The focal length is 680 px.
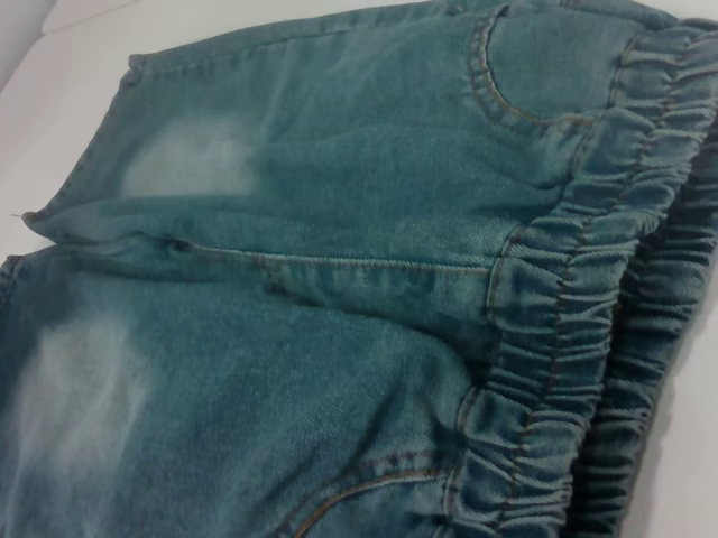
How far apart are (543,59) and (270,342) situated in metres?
0.17

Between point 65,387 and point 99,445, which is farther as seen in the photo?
point 65,387

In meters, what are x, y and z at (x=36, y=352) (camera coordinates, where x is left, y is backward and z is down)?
(0.221, -0.462, 0.055)

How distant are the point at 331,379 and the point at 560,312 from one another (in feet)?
0.33

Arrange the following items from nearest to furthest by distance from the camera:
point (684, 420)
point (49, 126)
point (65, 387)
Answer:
point (684, 420)
point (65, 387)
point (49, 126)

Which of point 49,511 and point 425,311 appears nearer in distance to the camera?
point 425,311

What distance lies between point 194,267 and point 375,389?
162 mm

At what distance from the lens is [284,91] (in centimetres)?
42.7

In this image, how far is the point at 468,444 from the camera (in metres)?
0.22

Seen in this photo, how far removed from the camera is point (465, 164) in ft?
0.92

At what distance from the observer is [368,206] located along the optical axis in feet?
1.05

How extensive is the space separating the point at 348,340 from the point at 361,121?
13.2 cm

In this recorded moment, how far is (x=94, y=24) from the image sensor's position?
0.74 meters

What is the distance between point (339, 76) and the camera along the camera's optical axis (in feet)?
1.29

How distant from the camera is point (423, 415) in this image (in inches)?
9.47

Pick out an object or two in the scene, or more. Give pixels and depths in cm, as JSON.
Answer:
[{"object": "ruffled waistband", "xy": [583, 325], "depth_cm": 21.6}]

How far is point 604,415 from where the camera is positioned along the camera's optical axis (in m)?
0.21

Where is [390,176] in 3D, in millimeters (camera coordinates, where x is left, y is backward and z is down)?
(-12, -315, -44)
